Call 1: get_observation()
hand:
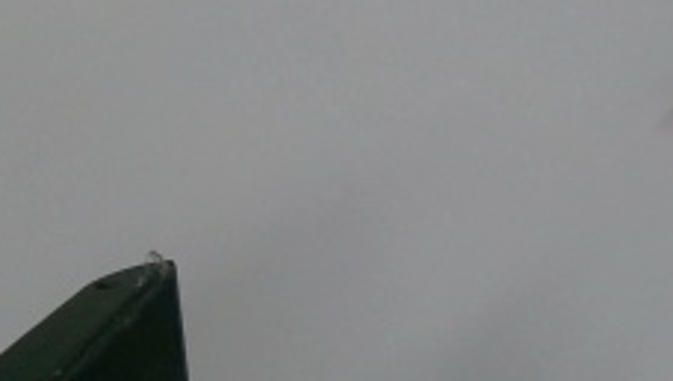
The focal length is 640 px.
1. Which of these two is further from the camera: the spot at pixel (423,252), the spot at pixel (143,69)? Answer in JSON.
{"answer": "spot at pixel (143,69)"}
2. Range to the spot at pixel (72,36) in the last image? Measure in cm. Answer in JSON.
{"answer_cm": 28.5}
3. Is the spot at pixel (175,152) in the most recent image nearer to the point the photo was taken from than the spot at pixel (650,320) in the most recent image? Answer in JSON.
{"answer": false}
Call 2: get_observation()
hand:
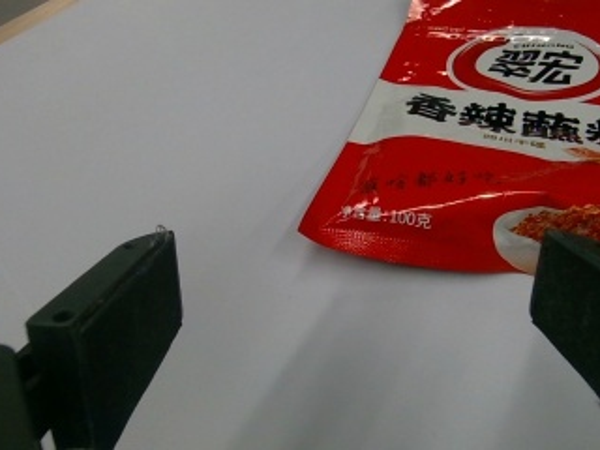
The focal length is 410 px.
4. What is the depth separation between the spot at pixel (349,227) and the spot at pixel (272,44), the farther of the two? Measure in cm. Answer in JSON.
{"answer_cm": 11.3}
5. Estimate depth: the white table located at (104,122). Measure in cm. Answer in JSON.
{"answer_cm": 25.0}
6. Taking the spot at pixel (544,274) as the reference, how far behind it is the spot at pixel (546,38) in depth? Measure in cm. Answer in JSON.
{"answer_cm": 13.6}
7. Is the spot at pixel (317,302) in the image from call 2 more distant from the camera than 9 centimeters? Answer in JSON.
{"answer": true}
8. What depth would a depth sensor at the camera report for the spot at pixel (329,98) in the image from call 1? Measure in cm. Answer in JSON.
{"answer_cm": 24.3}
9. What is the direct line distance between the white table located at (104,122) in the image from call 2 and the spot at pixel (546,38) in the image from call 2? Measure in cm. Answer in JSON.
{"answer_cm": 26.4}
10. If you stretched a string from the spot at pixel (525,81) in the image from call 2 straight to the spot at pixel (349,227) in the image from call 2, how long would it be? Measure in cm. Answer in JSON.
{"answer_cm": 13.6}
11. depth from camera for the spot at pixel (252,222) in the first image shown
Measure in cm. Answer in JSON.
{"answer_cm": 20.5}
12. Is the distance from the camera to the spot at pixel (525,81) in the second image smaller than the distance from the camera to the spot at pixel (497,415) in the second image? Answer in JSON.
{"answer": false}
